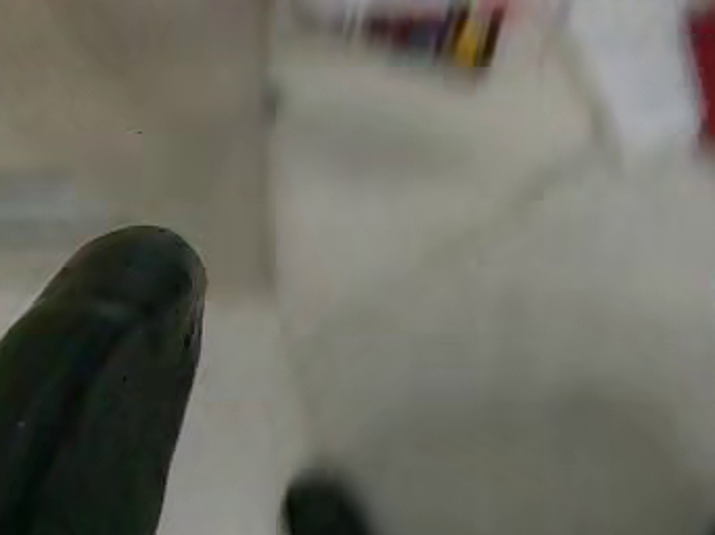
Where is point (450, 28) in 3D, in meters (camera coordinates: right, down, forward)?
(0.084, -0.214, 0.752)

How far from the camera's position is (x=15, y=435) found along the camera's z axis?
0.212ft

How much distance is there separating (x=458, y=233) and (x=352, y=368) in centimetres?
14.7

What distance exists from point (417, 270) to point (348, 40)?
0.215 meters

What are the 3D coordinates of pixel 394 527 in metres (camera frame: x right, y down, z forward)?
(0.031, 0.212, 0.697)

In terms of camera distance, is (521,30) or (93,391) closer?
(93,391)

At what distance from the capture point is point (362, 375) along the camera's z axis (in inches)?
28.24

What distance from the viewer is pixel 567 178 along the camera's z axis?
2.381 ft

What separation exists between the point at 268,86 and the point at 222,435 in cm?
29.7

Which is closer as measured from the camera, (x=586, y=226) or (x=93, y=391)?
(x=93, y=391)

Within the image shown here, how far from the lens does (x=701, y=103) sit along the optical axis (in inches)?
28.26

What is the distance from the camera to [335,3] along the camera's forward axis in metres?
0.725

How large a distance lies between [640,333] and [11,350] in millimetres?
691

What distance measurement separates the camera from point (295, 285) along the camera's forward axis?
73.1 centimetres

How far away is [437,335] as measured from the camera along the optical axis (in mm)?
718

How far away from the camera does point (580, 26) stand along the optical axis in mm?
730

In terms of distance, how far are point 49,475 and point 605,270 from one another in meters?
0.691

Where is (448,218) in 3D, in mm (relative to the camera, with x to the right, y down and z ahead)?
(79, -41, 730)

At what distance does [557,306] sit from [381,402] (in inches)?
6.64

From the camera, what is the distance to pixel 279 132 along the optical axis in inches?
29.40
